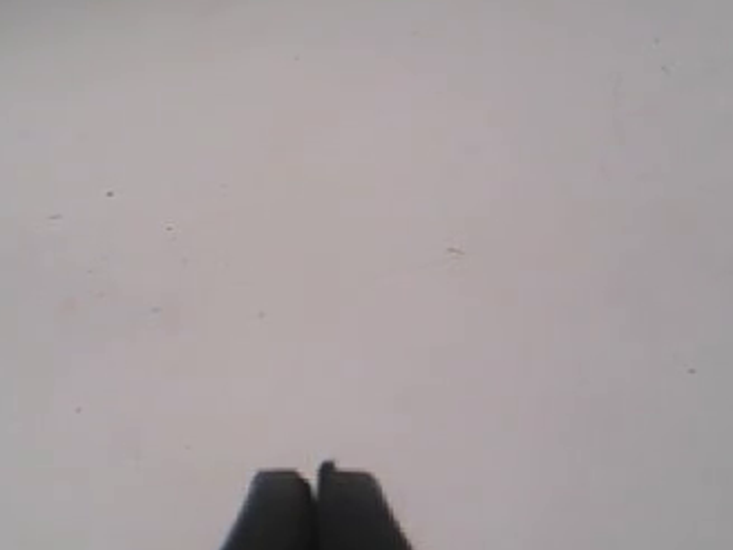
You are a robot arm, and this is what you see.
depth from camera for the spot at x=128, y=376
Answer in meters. about 0.299 meters
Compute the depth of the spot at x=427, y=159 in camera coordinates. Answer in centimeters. about 36.3 centimeters
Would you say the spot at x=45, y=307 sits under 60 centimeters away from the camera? yes
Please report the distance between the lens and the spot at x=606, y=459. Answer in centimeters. about 27.3 centimeters
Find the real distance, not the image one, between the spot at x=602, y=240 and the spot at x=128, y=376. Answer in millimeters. about 144 millimeters
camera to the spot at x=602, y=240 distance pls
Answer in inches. about 13.0 inches
